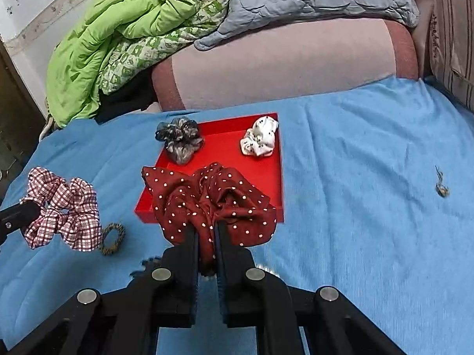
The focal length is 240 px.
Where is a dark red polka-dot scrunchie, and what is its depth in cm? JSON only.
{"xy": [216, 194], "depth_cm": 13.0}
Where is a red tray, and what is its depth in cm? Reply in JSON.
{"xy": [222, 135], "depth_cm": 51.5}
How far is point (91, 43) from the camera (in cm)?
65.2
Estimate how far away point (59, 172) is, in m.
0.618
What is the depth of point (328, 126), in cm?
43.0
